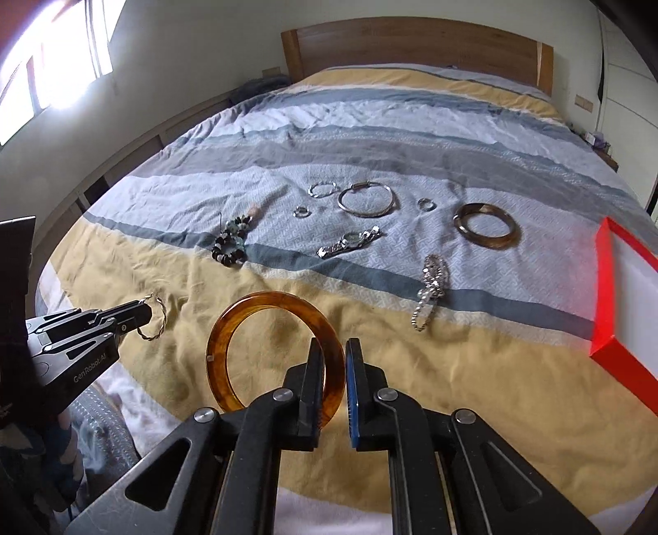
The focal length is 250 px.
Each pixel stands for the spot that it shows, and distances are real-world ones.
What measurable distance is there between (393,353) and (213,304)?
166 millimetres

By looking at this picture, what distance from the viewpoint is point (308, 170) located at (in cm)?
36.5

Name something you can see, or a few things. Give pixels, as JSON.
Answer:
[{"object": "amber bangle", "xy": [263, 317]}]

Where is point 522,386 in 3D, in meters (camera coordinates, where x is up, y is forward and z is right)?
(-0.079, 0.137, 0.139)

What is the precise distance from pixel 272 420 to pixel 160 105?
1.821 meters

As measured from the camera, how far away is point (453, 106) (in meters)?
0.655

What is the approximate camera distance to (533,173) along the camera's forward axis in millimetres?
321

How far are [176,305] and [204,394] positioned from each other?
0.107 meters

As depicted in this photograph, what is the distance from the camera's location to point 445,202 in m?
0.282

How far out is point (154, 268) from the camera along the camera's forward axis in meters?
0.271

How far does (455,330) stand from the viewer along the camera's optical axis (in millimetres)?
180

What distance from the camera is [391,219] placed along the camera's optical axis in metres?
0.274

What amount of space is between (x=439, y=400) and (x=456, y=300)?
3.41 inches

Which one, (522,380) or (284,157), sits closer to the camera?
(522,380)

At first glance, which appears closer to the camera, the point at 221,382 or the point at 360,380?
the point at 360,380

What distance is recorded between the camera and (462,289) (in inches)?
7.94

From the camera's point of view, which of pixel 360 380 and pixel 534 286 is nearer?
pixel 360 380

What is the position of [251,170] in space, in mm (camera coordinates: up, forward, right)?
(192, 400, -148)
